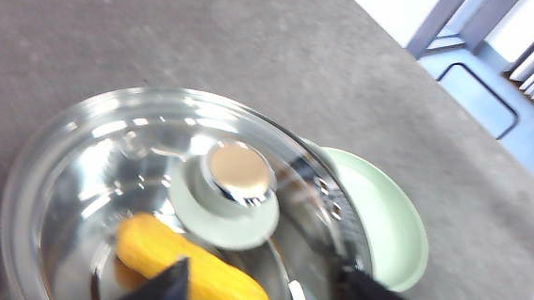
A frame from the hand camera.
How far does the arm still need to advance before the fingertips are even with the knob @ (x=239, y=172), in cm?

Approximately 12 cm.

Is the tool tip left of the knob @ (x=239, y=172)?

No.

